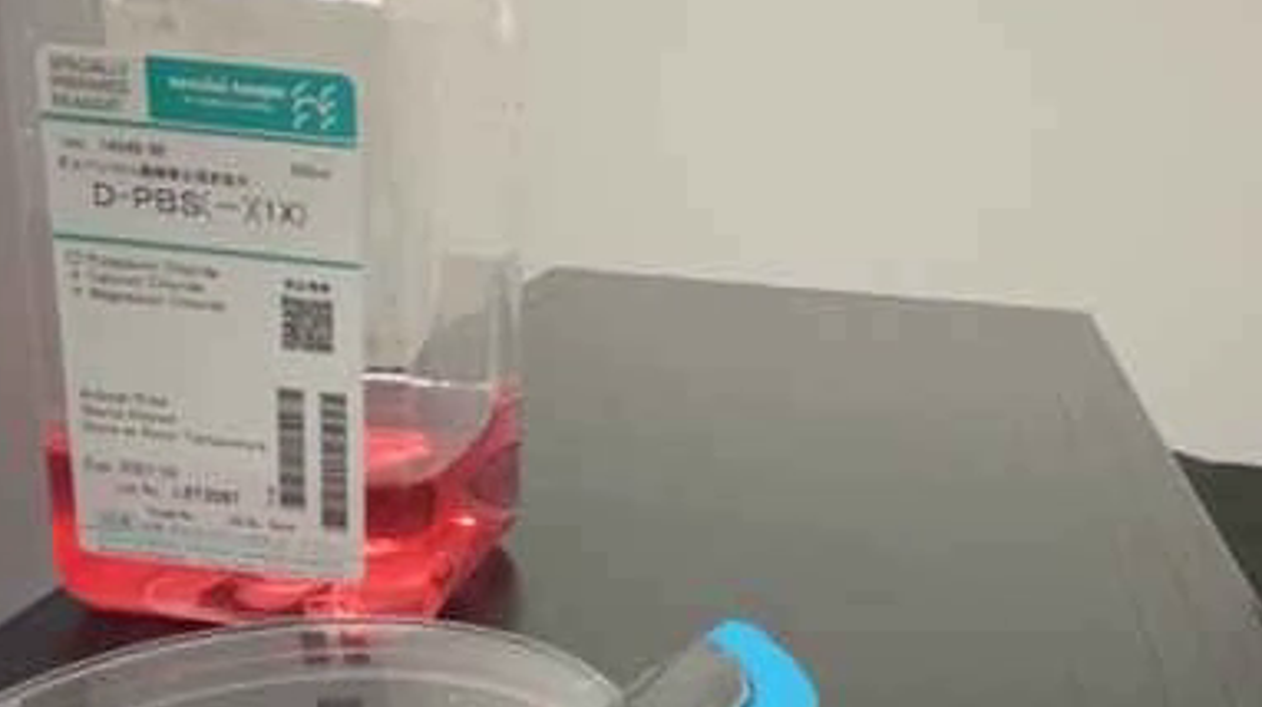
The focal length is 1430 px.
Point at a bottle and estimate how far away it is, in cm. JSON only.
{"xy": [265, 104], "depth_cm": 23.4}
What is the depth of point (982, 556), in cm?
33.8
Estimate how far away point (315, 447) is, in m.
0.254
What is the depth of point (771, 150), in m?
1.060
